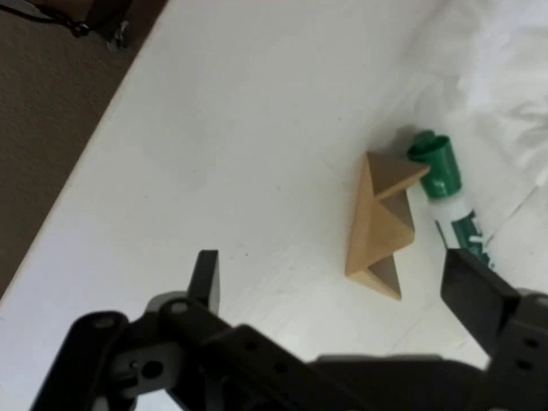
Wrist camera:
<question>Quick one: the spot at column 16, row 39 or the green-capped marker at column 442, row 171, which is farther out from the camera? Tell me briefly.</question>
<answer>The spot at column 16, row 39 is the farther one.</answer>
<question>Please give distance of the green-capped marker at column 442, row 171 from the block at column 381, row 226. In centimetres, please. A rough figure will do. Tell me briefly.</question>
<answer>Approximately 3 cm.</answer>
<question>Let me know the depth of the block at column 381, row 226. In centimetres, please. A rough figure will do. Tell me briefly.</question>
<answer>About 18 cm.</answer>
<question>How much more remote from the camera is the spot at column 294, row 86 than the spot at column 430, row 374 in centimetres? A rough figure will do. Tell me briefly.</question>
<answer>The spot at column 294, row 86 sits 8 cm further back.</answer>
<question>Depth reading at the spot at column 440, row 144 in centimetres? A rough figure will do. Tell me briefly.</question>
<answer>It's roughly 18 cm from the lens.</answer>
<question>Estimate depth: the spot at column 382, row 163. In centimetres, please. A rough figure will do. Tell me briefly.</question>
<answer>Depth: 18 cm.</answer>
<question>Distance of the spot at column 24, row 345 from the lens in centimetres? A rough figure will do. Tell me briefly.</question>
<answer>Maybe 21 cm.</answer>
